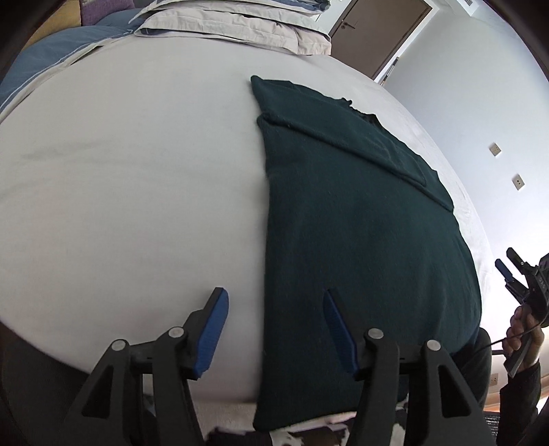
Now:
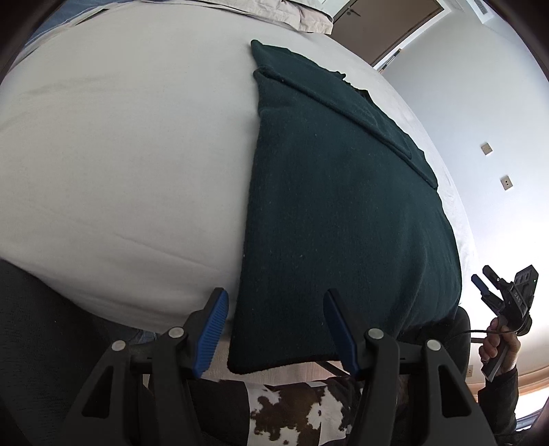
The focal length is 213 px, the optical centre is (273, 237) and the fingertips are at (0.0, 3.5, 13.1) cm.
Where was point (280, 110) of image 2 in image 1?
[289, 169]
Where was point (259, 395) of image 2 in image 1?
[283, 443]
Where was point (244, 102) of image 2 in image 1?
[250, 162]
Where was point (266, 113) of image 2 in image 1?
[275, 178]
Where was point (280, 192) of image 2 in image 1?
[296, 273]
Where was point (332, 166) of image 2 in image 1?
[348, 226]
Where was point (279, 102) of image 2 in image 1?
[288, 157]
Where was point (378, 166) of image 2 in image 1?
[395, 209]
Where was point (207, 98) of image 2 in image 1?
[211, 164]
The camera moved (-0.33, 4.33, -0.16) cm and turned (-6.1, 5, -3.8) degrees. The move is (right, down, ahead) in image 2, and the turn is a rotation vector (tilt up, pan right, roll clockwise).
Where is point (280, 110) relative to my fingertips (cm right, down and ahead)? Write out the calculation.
In image 1: (289, 169)
Lens distortion: too large to triangulate
Depth by eye: about 18.3 cm
Right of the camera: about 0.7 cm
Down from the camera: about -12.5 cm
Offset = (right, down, depth) - fingertips = (0.7, -12.5, 18.3) - (0.0, 3.5, 13.1) = (0.7, -16.0, 5.2) cm
Between the fingers? no
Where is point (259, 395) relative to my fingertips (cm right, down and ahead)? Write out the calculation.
In image 1: (283, 443)
Lens distortion: too large to triangulate
Depth by eye: about 16.4 cm
Right of the camera: about -1.4 cm
Down from the camera: about 15.4 cm
Offset = (right, down, depth) - fingertips = (-1.4, 15.4, 16.4) - (0.0, 3.5, 13.1) = (-1.4, 11.9, 3.3) cm
Between the fingers? no
